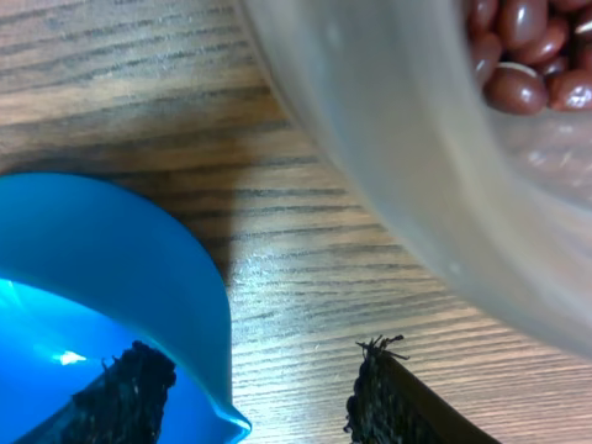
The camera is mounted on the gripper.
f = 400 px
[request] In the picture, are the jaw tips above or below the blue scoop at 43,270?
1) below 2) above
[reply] 1
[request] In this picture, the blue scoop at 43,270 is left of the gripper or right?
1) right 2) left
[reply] 2
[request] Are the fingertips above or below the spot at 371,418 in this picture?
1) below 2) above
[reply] 2
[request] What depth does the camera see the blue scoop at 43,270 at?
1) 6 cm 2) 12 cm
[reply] 1
